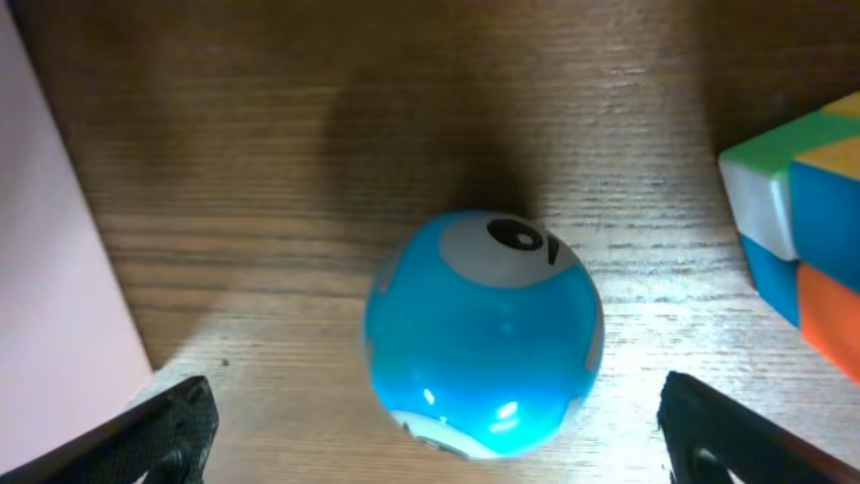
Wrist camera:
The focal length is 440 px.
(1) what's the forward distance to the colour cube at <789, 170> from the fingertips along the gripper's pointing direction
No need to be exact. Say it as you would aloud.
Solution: two centimetres
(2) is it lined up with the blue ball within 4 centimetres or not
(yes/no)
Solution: yes
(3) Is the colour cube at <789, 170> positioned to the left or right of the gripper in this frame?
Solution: right
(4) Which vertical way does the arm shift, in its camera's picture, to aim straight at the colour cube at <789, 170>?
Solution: up
